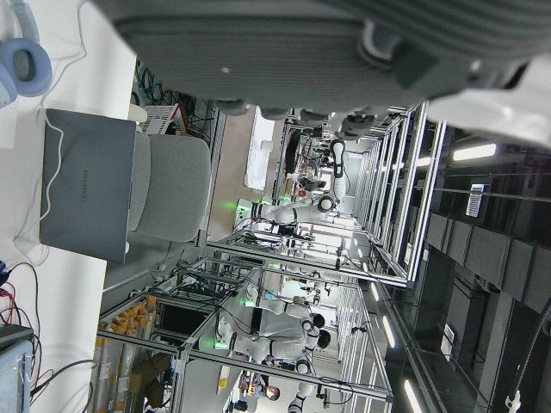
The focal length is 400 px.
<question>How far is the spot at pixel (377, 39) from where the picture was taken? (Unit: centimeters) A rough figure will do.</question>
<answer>9 centimeters</answer>
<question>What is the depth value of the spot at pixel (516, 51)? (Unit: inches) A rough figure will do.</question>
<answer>3 inches</answer>
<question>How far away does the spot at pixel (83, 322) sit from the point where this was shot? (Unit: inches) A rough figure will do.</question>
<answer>41 inches</answer>
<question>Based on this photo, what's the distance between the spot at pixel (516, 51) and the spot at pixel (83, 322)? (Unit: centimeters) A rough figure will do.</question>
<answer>117 centimeters</answer>
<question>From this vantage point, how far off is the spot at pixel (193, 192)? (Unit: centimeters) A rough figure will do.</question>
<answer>124 centimeters</answer>
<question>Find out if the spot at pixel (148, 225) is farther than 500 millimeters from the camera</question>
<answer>Yes</answer>
